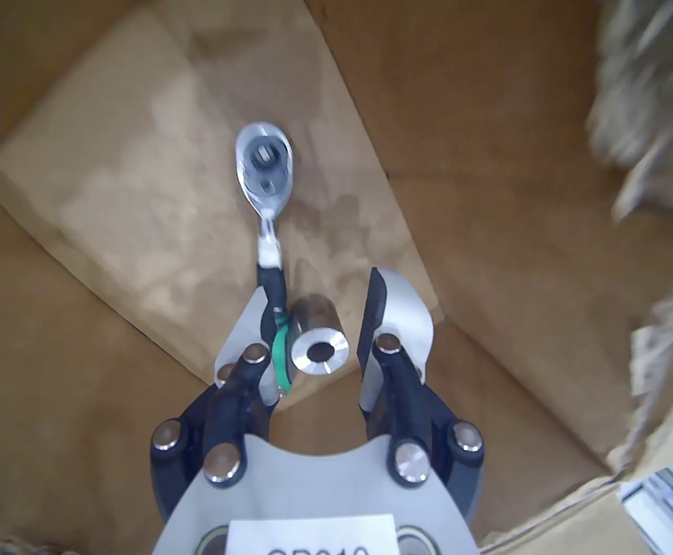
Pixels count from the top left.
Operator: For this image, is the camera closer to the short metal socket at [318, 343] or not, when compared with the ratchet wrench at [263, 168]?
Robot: nope
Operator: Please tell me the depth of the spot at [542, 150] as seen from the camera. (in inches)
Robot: Looks like 2.6 inches.
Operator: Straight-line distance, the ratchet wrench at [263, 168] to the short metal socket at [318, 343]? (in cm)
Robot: Somewhere around 11.0 centimeters.
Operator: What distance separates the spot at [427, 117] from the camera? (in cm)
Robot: Roughly 10.1 centimeters from the viewpoint.
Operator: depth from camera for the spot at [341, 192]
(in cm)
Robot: Looks like 17.7 centimeters.
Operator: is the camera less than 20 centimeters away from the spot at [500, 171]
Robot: yep
